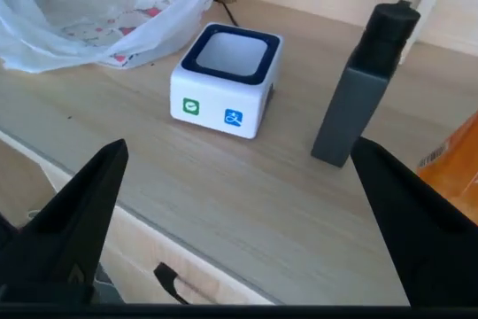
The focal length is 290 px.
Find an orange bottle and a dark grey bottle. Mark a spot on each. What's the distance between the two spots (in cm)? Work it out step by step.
Orange bottle: at (474, 168), depth ≈ 19.6 cm
Dark grey bottle: at (363, 89), depth ≈ 21.5 cm
Difference in the image plane ≈ 9.0 cm
Depth difference = 21.5 − 19.6 = 1.9 cm
Straight-line distance = √(difference in the image plane² + depth difference²) = √(9.0² + 1.9²) = 9.2 cm
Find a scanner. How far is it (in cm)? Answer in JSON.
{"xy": [226, 81], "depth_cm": 27.0}
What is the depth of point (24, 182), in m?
1.211
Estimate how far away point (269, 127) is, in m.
0.319
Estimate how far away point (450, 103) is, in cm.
35.2
